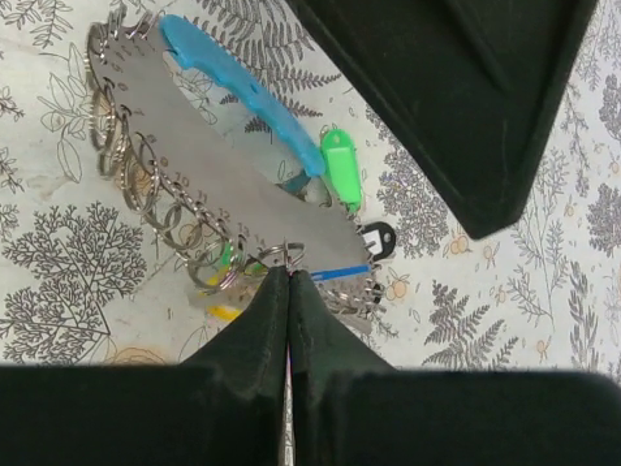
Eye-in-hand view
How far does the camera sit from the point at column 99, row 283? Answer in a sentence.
The distance between the lens and the point at column 99, row 283 is 230 mm.
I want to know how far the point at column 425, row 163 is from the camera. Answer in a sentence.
From the lens, the point at column 425, row 163 is about 113 mm away.
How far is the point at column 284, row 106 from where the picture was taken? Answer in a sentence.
The point at column 284, row 106 appears at a camera distance of 276 mm.
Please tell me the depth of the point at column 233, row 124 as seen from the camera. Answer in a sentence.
The point at column 233, row 124 is at a depth of 263 mm.
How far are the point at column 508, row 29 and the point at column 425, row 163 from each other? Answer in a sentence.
The actual distance between the point at column 508, row 29 and the point at column 425, row 163 is close to 31 mm.
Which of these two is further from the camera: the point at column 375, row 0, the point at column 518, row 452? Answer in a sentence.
For the point at column 375, row 0 versus the point at column 518, row 452, the deeper object is the point at column 375, row 0.
